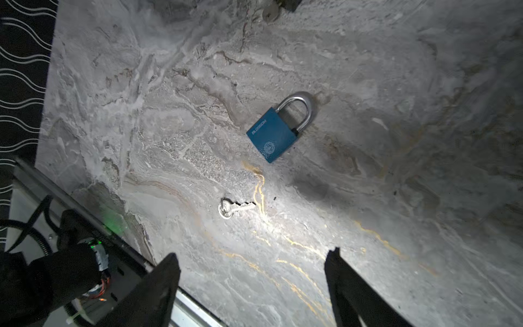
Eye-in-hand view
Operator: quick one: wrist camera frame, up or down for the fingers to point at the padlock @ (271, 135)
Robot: up
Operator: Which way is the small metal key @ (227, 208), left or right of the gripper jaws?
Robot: left
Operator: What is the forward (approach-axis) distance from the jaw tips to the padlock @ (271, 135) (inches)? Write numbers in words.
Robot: four inches
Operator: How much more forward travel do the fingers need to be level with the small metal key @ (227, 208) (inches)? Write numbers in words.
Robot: four inches
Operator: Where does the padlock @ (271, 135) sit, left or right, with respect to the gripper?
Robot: right
